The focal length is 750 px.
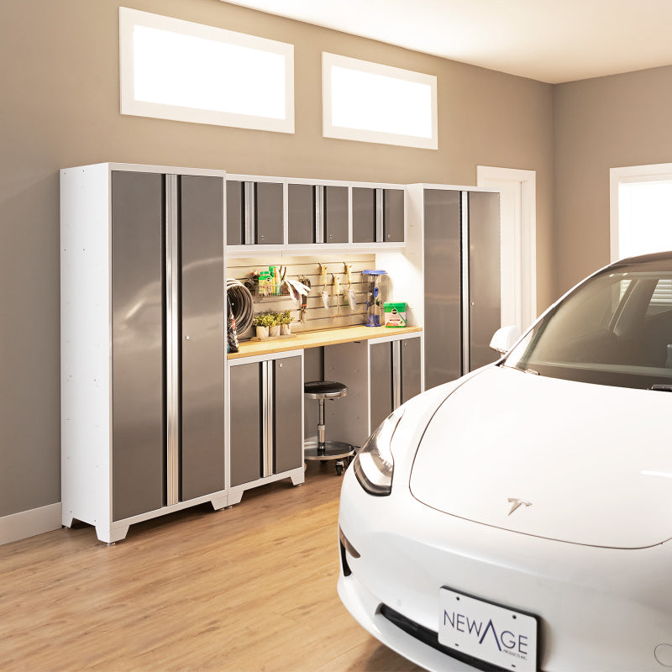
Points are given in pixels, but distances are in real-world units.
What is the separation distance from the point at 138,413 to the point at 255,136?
6.42 ft

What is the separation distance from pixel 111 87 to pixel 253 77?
101cm

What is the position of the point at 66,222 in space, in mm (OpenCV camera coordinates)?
(-1285, -543, 3588)

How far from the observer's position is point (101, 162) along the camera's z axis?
12.6ft

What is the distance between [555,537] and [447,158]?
4.63 meters

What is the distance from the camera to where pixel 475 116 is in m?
6.12

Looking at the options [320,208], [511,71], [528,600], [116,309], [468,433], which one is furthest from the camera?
[511,71]

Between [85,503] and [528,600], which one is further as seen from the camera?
[85,503]

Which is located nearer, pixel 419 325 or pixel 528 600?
pixel 528 600

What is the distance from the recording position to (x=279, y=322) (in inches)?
181

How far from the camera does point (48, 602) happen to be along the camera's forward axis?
2838 millimetres

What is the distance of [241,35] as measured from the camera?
14.6 ft

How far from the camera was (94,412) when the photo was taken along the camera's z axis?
3.47 metres

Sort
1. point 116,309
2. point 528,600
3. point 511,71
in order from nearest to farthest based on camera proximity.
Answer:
1. point 528,600
2. point 116,309
3. point 511,71

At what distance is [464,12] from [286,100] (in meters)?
1.21

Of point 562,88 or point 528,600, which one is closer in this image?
point 528,600

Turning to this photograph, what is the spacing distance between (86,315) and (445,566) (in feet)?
7.65

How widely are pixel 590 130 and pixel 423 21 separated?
2624mm

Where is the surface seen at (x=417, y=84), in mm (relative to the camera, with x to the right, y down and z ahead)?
(614, -1885, 5633)

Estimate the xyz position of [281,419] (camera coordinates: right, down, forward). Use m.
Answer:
(-0.30, 0.46, 4.14)

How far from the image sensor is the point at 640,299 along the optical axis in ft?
8.38

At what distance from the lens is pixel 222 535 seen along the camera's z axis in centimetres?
351

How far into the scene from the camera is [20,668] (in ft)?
7.80
